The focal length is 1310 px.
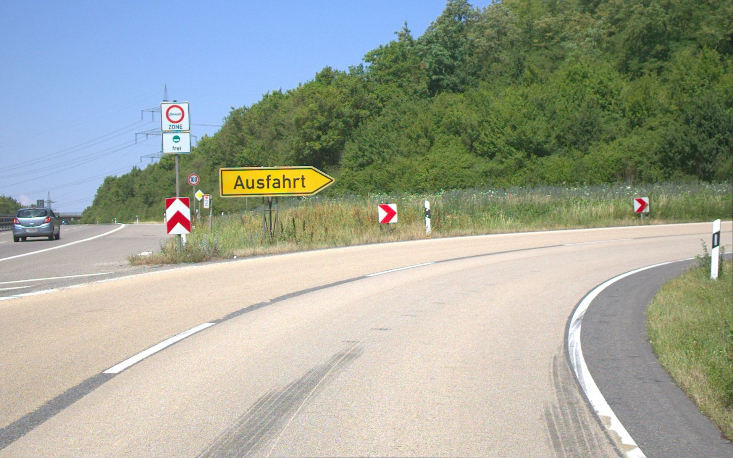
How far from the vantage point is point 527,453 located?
7707 mm

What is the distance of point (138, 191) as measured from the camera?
89.6ft

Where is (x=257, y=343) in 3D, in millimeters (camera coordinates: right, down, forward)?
(-1025, 1137, 12583)

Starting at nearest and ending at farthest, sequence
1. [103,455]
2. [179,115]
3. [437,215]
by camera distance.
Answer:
[103,455] → [179,115] → [437,215]

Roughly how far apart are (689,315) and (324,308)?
4.38m

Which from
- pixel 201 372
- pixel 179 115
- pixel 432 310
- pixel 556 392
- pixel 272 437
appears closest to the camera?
pixel 272 437

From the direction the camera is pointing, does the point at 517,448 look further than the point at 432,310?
No

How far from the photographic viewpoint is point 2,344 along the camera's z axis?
12.5 metres

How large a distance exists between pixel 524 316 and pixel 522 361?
395cm

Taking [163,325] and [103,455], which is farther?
[163,325]

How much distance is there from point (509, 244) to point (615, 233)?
632cm

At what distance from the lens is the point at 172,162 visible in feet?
89.0

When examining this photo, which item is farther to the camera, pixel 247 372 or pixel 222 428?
pixel 247 372

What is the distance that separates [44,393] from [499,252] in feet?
62.5

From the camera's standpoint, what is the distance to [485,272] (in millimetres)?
22394

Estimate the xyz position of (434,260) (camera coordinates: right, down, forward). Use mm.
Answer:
(1344, 687, 25037)

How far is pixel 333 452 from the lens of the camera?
762 centimetres

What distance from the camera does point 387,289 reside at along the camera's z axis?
18691 mm

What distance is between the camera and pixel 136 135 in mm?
26962

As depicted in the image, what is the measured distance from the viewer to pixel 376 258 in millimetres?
25655

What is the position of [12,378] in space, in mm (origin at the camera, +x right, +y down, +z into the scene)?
(-2792, 1212, 10386)

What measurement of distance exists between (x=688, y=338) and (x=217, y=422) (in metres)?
6.71

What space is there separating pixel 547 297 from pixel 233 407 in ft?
31.1
